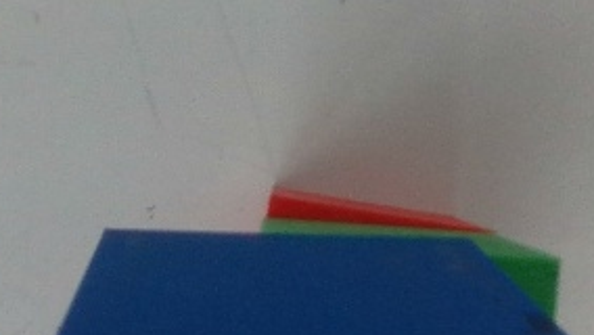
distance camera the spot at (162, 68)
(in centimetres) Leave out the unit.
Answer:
24.5
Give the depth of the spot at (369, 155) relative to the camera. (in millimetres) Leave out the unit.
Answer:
249
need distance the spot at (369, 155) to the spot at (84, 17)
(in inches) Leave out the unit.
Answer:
3.3
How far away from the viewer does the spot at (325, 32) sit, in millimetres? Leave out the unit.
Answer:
250
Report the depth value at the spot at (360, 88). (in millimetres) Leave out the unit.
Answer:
250
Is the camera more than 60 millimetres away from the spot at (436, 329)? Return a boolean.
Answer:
True
